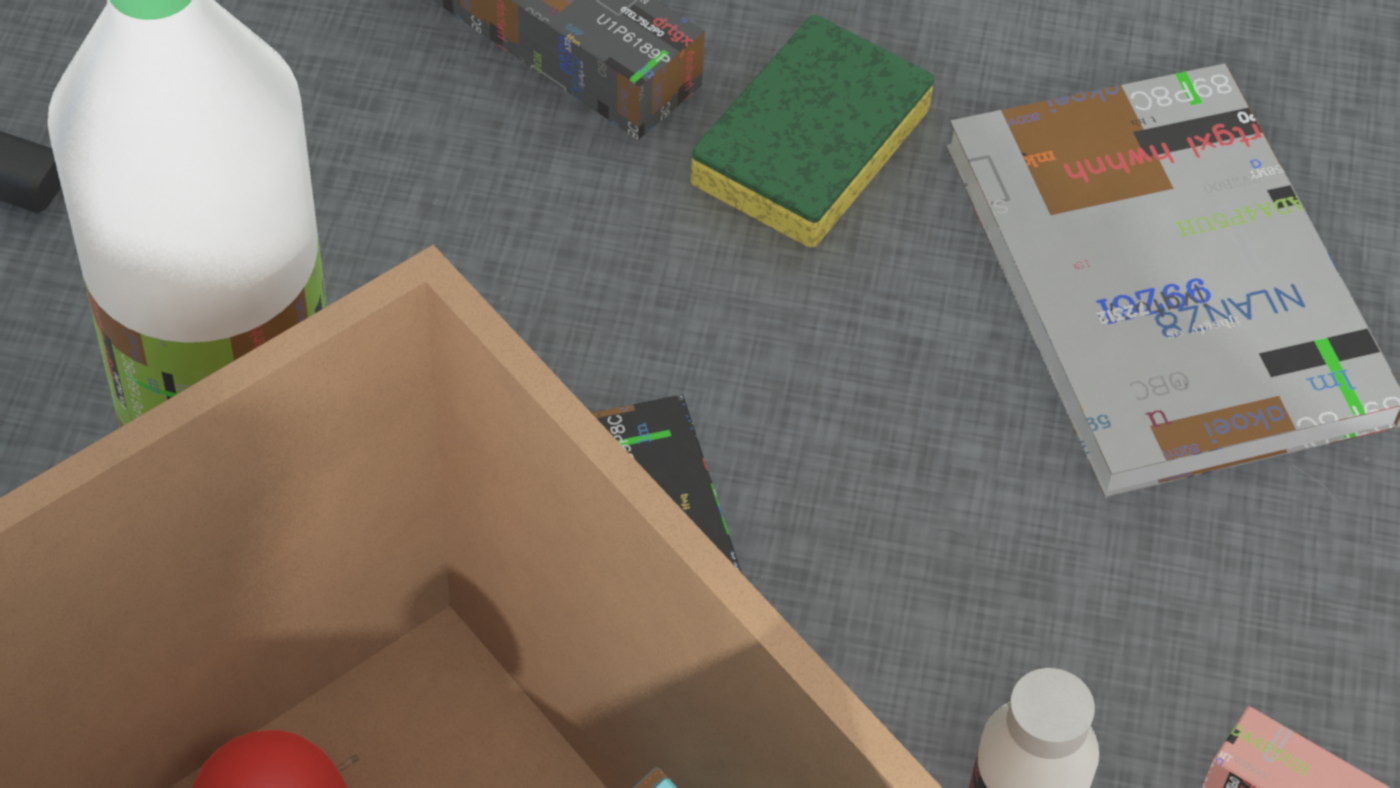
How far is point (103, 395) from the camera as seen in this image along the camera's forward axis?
117.6 cm

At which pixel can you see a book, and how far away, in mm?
[1172, 279], 1210 mm

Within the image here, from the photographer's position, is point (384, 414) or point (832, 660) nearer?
point (384, 414)

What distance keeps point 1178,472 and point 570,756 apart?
29.1 cm

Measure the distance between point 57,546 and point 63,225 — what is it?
35.5 centimetres

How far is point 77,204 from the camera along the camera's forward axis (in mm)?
961

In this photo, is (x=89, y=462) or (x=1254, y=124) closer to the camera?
(x=89, y=462)

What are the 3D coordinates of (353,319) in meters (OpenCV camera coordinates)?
(-0.117, -0.025, 0.931)

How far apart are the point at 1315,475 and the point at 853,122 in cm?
26.0

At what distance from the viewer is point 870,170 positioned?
1.250 m

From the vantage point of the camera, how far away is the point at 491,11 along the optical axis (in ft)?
4.210

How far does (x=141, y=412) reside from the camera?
3.456 feet

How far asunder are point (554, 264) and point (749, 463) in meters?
0.135

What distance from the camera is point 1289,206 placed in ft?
4.057

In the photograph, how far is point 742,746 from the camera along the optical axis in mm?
926

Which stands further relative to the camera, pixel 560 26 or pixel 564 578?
pixel 560 26

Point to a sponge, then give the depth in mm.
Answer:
(811,130), 1244 mm

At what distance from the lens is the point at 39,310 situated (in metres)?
1.201

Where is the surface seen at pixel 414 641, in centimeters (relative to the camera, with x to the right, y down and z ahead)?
(-11.5, 10.0, 110.9)
